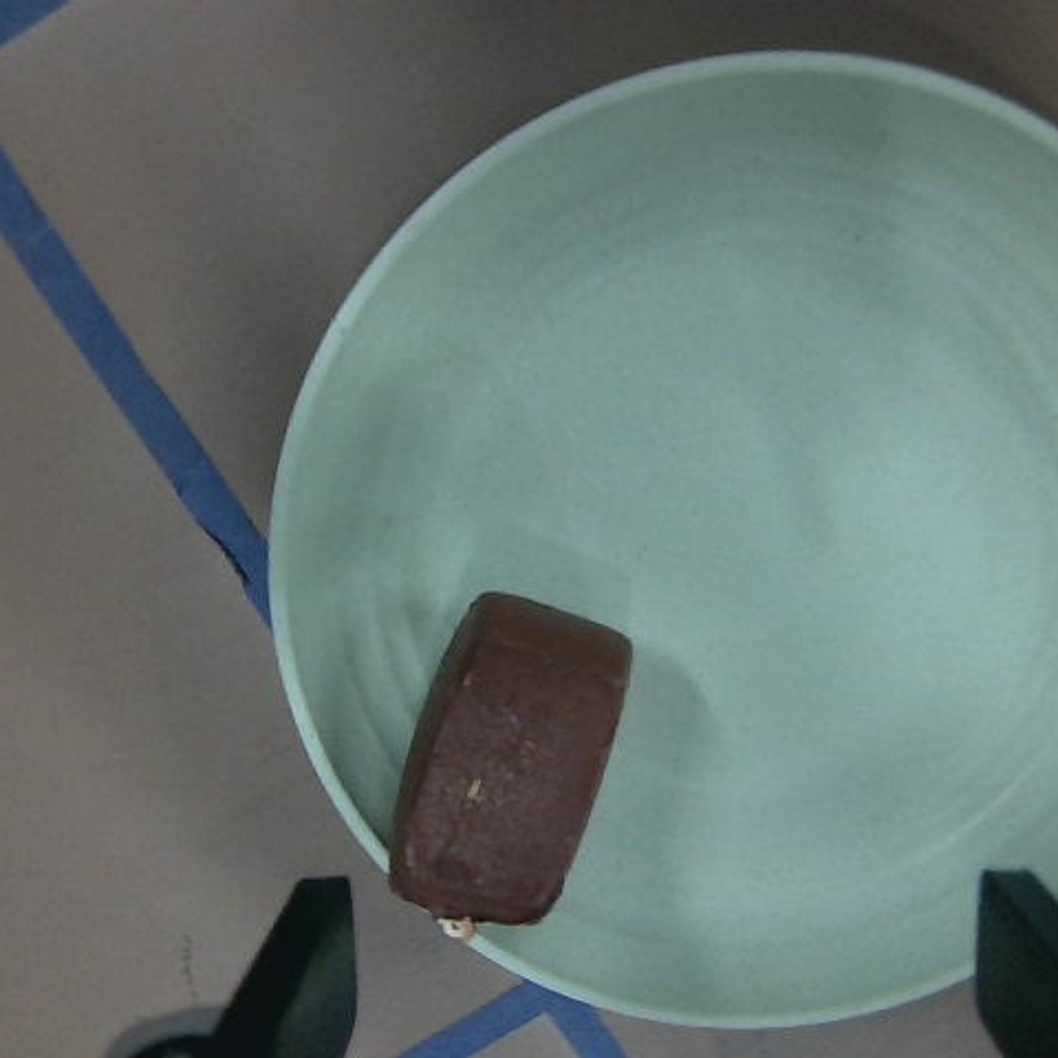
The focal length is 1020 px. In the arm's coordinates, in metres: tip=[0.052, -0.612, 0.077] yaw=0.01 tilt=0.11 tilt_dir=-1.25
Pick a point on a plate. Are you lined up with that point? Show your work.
Plate: pixel (796, 369)
Spot straight below the gripper: (624, 725)
Offset right in the picture ≈ 0.037 m
Offset up in the picture ≈ 0.079 m
Picture right, in the arm's axes = (cos(yaw), sin(yaw)) = (cos(0.01), sin(0.01)) = (1.000, 0.010)
Picture up, in the arm's axes = (-sin(yaw), cos(yaw)) = (-0.010, 1.000)
Move = offset right × picture right + offset up × picture up = 0.037 × (1.000, 0.010) + 0.079 × (-0.010, 1.000) = (0.036, 0.079) m
Goal = tip + move = (0.052, -0.612) + (0.036, 0.079) = (0.088, -0.533) m
Length of the move = √(0.036² + 0.079²) = 0.087 m
Lined up (within 0.02 m)? 0.087 ≥ 0.02, so no
